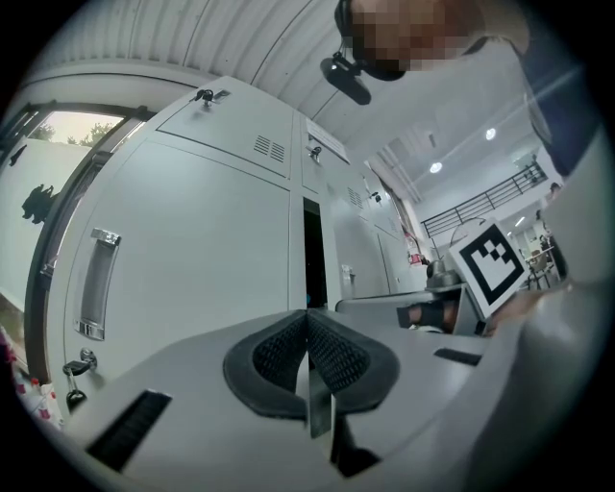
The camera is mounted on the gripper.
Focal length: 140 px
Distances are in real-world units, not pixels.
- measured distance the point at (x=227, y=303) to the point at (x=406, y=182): 253.6 inches
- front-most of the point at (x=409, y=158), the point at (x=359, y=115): The point at (x=359, y=115)
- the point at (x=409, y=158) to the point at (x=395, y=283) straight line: 214.3 inches
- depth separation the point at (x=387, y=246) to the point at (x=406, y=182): 165.1 inches
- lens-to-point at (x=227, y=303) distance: 5.5 inches
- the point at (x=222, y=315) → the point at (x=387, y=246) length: 19.6 inches
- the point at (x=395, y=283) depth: 15.9 inches
